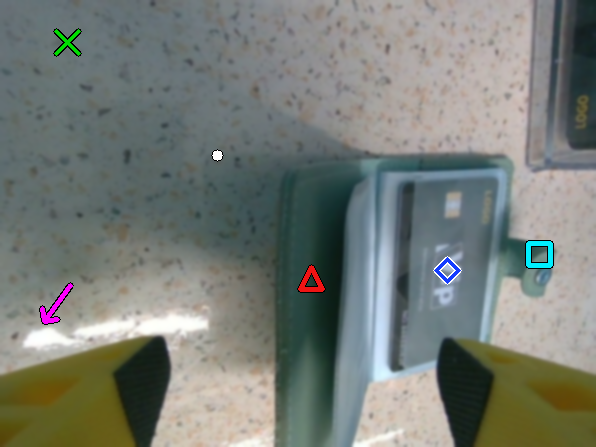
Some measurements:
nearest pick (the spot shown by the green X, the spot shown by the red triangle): The spot shown by the green X
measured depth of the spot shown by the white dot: 4.9in
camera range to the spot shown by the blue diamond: 6.4in
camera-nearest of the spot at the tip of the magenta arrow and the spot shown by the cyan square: The spot at the tip of the magenta arrow
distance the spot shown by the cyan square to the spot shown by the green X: 7.8in
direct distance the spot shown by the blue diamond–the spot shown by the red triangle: 2.8in
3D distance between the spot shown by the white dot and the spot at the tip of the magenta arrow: 3.0in
